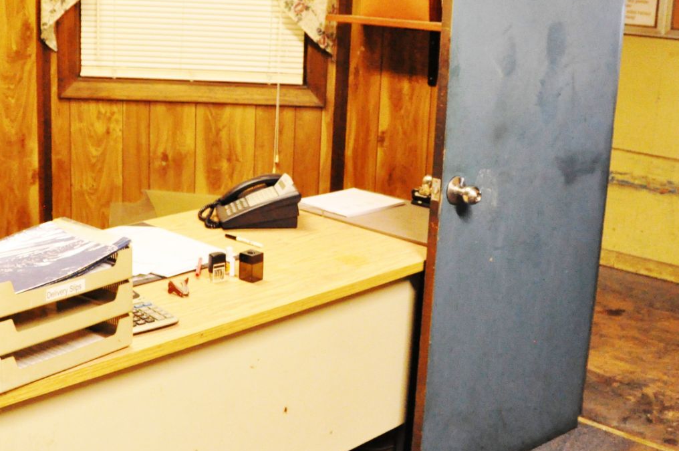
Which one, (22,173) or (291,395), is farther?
(22,173)

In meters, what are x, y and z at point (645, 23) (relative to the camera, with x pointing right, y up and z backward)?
(1.60, 1.06, -5.11)

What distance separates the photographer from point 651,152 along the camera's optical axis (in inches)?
205

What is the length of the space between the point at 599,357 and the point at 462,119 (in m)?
1.87

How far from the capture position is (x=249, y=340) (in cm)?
247

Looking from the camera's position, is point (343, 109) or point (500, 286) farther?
point (343, 109)

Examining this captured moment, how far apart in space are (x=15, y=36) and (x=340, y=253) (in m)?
1.73

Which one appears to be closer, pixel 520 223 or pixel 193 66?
pixel 520 223

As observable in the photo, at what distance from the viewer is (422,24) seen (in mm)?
3200

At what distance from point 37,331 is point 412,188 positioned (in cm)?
224

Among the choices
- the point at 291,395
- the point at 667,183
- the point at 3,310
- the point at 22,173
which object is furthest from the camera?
the point at 667,183

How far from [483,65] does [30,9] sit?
1.94 metres

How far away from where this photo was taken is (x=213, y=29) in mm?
3972

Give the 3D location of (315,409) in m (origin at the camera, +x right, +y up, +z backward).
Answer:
(-0.07, -0.51, -2.73)

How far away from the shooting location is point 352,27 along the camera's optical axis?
391 cm

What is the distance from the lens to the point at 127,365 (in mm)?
2122

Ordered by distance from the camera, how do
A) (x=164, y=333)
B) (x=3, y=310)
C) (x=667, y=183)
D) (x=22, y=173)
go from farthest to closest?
(x=667, y=183) > (x=22, y=173) > (x=164, y=333) > (x=3, y=310)

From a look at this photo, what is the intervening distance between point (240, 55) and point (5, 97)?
3.12 ft

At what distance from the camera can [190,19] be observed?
156 inches

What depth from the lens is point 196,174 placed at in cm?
406

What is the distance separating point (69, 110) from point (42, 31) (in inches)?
13.2

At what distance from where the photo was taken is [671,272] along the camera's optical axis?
17.2 feet

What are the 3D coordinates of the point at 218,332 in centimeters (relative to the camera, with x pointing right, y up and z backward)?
(-28, -25, -230)
